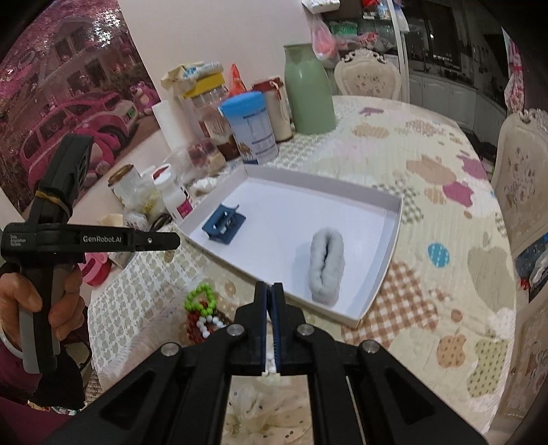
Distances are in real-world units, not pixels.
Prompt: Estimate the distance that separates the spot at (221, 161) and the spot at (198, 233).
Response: about 22.7 cm

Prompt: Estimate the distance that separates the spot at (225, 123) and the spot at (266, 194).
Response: about 25.6 cm

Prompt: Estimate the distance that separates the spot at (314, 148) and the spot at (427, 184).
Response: about 28.9 cm

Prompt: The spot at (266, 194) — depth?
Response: about 40.8 cm

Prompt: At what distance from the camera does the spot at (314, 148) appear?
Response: about 49.1 cm

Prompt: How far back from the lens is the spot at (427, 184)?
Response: about 31.2 cm

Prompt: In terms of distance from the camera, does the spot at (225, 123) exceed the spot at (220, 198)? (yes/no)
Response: yes

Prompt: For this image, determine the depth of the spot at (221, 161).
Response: about 51.3 cm

